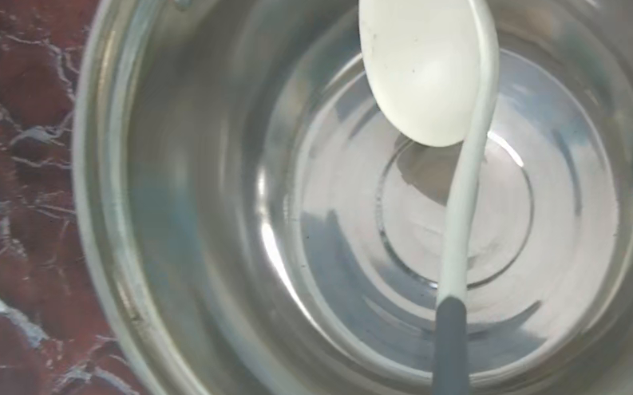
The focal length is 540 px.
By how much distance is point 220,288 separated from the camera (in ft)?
0.818

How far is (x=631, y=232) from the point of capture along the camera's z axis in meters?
0.258

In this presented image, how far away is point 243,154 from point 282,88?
36mm

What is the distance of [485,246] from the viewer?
0.284m

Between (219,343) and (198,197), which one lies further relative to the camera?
(198,197)

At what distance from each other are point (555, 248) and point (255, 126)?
16.5 centimetres

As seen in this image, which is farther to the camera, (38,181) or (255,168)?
(38,181)

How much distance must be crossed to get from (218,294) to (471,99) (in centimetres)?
13.1

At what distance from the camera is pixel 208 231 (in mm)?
254

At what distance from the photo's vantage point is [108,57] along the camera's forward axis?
22.1 cm

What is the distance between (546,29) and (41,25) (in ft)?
0.939

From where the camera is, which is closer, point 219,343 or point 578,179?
point 219,343

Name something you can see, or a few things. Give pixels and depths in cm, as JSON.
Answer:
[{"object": "spoon", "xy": [427, 46], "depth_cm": 22.3}]

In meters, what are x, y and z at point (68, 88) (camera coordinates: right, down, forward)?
(-0.132, -0.053, 0.363)

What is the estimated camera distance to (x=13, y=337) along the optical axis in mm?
341

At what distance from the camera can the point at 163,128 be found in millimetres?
237

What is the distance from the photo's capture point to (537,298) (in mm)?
271

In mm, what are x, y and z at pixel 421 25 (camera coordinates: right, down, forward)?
(43, -63, 221)
